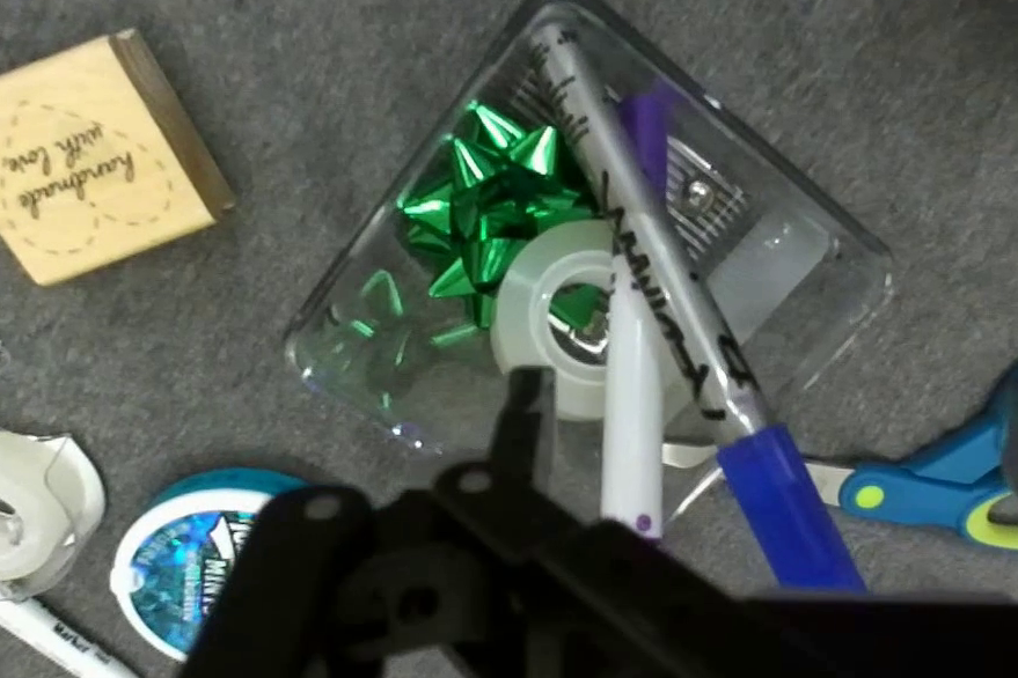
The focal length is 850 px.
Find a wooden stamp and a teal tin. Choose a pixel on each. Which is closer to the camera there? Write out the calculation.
Wooden stamp: pixel (71, 163), depth ≈ 21.6 cm
Teal tin: pixel (182, 568), depth ≈ 27.5 cm
Depths: 21.6 < 27.5
Closer: wooden stamp
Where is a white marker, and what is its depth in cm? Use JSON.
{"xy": [632, 413], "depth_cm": 20.3}
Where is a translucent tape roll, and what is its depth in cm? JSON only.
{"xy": [524, 297], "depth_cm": 22.3}
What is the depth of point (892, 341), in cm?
28.3
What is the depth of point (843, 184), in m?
0.26
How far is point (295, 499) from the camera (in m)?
0.11
